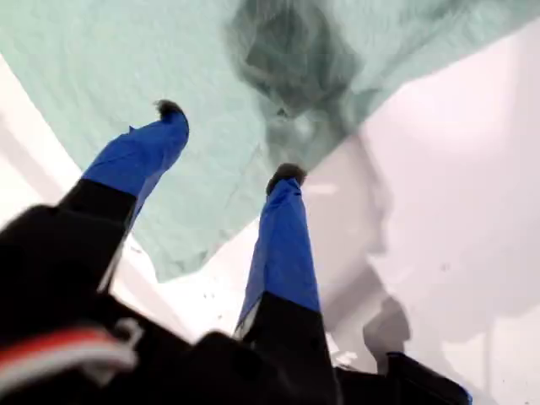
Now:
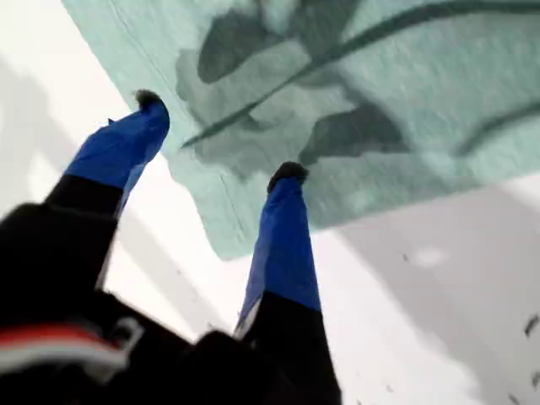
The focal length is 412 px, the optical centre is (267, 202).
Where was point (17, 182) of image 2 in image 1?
out of view
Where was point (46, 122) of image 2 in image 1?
[0, 118]
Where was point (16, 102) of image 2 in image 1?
out of view
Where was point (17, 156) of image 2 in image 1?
out of view
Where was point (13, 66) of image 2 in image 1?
out of view
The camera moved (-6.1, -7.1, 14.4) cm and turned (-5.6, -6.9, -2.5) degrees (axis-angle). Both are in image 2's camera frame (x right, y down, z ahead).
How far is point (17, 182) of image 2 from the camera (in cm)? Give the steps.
Same point in image 1: out of view, so can't triangulate
Estimated depth ~ 25.2 cm
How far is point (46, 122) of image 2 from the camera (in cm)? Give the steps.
Same point in image 1: (0, 118)
Lens distortion: small
Corrected for the turn = (0, 118) rotated by (5.6, 6.9, 2.5) degrees = (65, 72)
Shift in y = 72 - 122 = -50 px
Pixels from centre = 72 - 202 = -130 px
Depth = (focal length * move down - pixels from centre * move ahead) / shift = (412 * (-7.1) - (-130) * 14.4) / (-50) = (-2925.2 - (-1872)) / (-50) = -1053.2 / (-50) = 21.1 cm
